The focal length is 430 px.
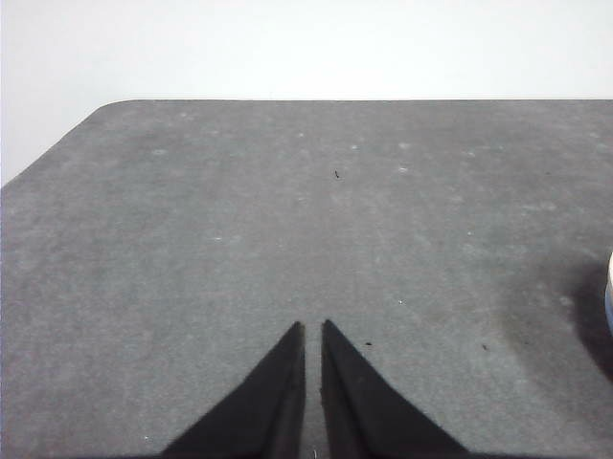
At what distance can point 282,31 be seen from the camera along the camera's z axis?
66.9cm

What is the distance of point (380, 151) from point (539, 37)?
0.375 meters

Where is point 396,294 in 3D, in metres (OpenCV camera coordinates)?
(0.060, 0.047, 0.316)

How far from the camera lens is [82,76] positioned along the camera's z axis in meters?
0.690

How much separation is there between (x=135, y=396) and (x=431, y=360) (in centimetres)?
17.3

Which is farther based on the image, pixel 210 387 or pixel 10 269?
pixel 10 269

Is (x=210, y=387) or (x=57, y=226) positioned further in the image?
(x=57, y=226)

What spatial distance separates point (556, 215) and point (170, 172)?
0.400 m

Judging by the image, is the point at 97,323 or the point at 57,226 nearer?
the point at 97,323

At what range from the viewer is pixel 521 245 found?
37.0 centimetres

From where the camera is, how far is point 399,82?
0.718m

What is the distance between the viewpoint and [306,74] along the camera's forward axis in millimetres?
704

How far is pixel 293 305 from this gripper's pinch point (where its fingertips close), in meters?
0.184

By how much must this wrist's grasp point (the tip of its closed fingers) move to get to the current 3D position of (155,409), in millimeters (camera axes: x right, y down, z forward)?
(-86, 68, 113)

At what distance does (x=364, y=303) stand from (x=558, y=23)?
2.076ft

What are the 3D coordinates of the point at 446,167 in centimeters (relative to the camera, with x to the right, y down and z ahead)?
(15.3, -7.2, 50.0)

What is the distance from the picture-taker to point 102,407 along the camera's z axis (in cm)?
23.7

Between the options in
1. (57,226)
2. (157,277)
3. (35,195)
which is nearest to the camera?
(157,277)

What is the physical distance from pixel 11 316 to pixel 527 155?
21.35 inches

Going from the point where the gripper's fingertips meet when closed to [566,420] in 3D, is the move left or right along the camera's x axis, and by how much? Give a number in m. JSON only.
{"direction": "right", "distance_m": 0.134}

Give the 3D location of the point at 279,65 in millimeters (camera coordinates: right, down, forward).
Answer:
(-55, -263, 695)

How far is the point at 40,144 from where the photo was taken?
0.741 meters

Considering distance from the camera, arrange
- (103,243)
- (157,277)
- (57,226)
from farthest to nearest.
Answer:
(57,226) > (103,243) > (157,277)

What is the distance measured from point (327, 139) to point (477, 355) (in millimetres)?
373

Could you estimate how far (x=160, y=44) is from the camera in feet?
2.205

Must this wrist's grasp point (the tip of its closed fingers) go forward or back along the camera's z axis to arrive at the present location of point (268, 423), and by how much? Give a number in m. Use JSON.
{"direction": "back", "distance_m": 0.049}

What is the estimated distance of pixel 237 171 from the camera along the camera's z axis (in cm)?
49.0
